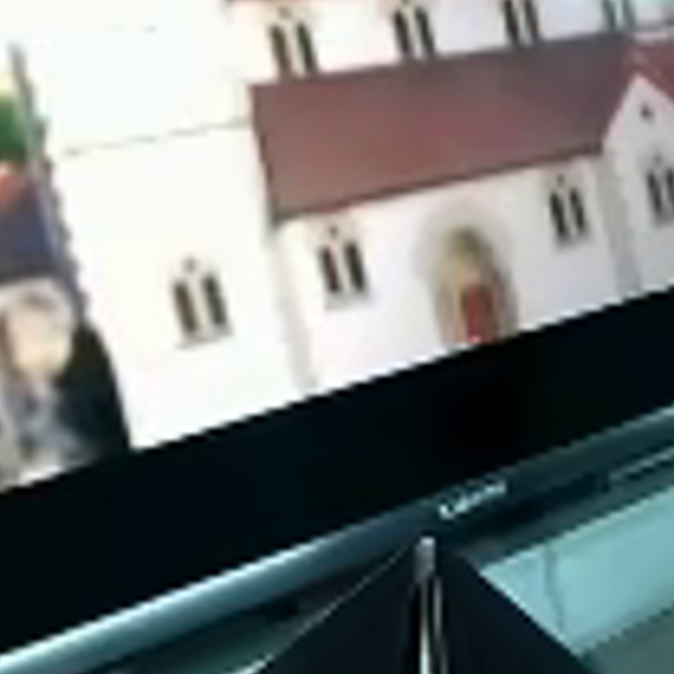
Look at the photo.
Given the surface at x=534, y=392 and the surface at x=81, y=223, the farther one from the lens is the surface at x=534, y=392.
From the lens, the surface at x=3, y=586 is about 39.5 centimetres away.
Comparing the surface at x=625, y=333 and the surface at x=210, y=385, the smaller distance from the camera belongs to the surface at x=210, y=385.
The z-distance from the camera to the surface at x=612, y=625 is 50.7 centimetres.
